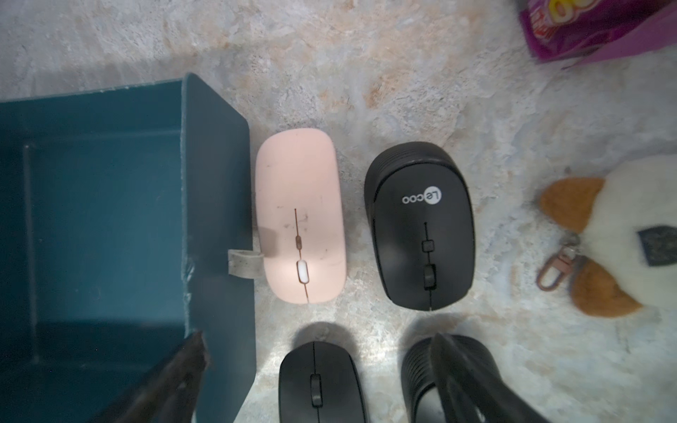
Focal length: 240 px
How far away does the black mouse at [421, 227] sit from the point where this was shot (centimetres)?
13.5cm

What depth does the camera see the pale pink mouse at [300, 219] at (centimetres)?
15.0cm

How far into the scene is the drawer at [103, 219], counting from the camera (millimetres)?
195mm

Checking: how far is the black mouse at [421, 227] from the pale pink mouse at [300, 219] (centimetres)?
7.2cm

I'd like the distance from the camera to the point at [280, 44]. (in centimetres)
17.5cm

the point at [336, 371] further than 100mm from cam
Yes

